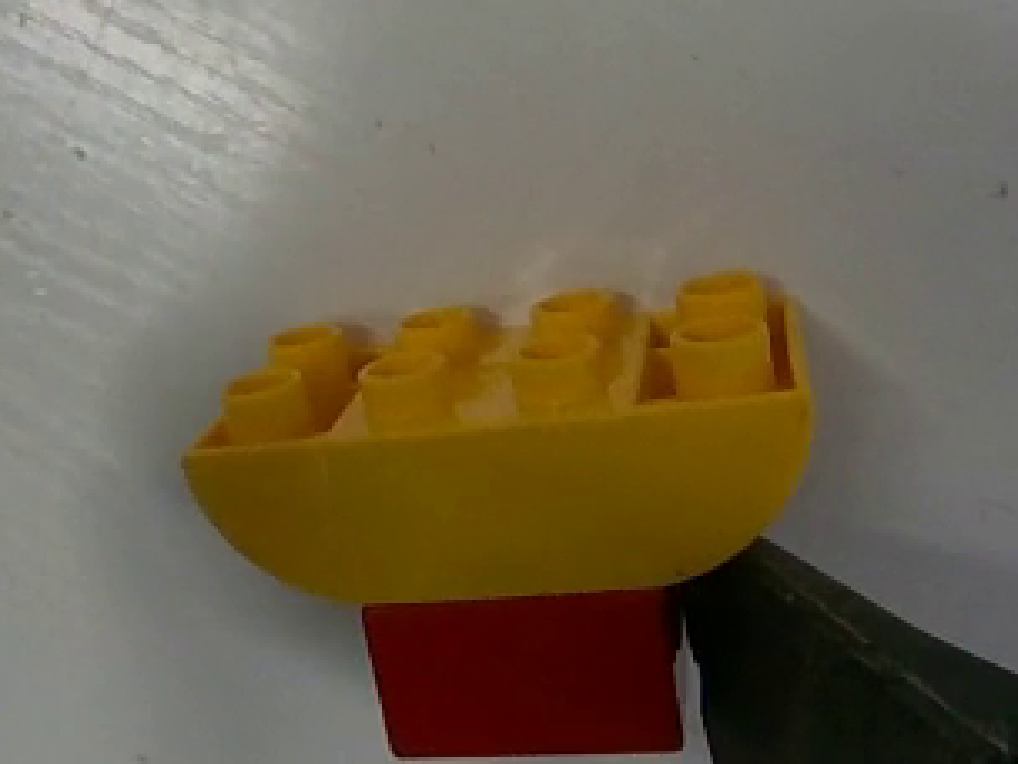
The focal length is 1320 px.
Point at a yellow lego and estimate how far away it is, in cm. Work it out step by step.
Position in the image: (601, 447)
Edges: (191, 490), (812, 416)
Span in the image = sqrt((812 - 191)**2 + (490 - 416)**2) = 625 px
True span ~ 6.1 cm
Distance = focal length * true span / span in the image = 1320 * 6.1 / 625 = 12.9 cm
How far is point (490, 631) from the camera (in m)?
0.137
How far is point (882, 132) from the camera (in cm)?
13.6
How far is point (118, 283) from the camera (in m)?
0.164
